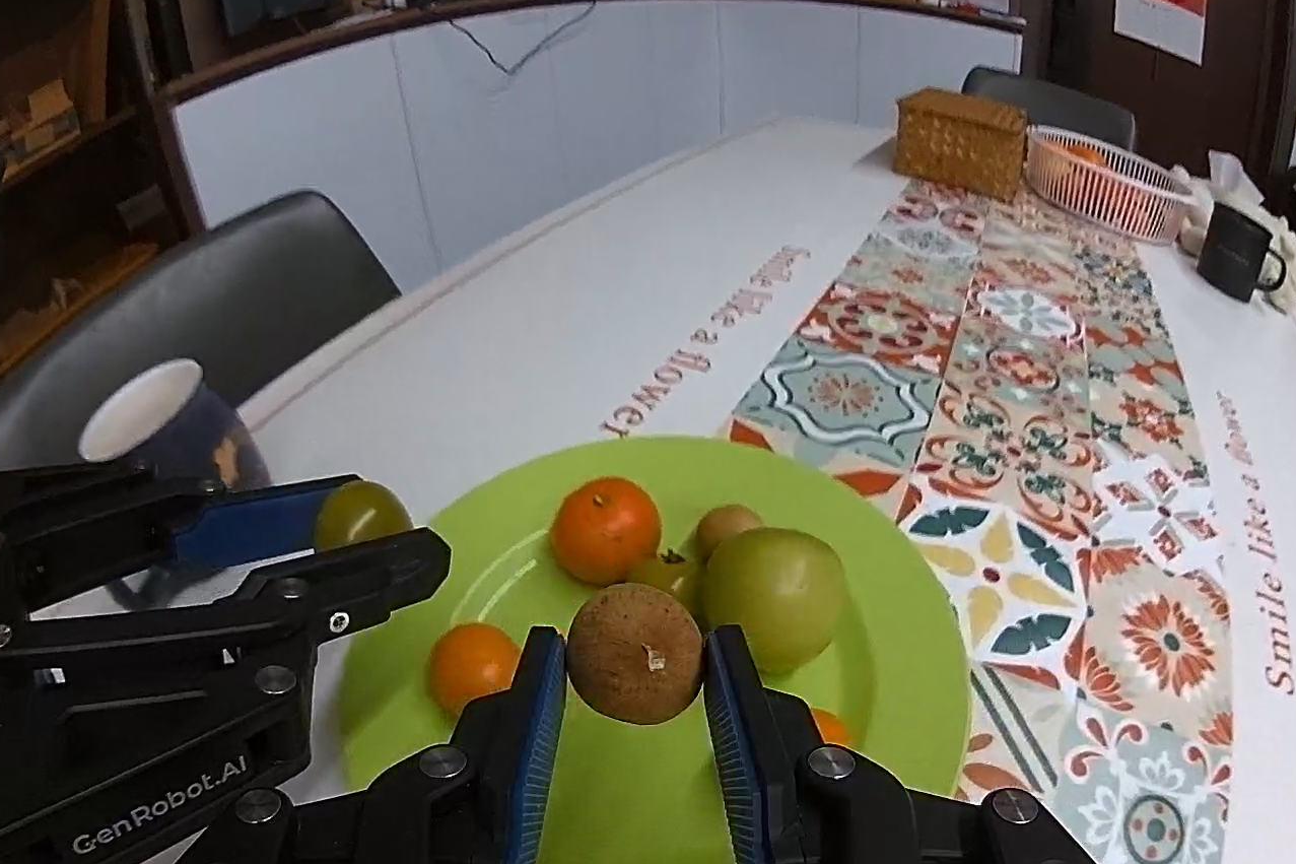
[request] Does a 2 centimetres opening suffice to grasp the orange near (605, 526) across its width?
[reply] No
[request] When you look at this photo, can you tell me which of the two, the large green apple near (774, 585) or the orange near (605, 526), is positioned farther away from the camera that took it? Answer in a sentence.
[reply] Between the large green apple near (774, 585) and the orange near (605, 526), the object deeper in the scene is the orange.
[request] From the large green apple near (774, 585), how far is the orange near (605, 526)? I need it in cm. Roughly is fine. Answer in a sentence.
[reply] In the real scene, the large green apple near (774, 585) and the orange near (605, 526) are separated by 7 centimetres, point to point.
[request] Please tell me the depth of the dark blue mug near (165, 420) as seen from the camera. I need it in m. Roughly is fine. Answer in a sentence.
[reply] The camera is separated from the dark blue mug near (165, 420) by 0.22 metres.
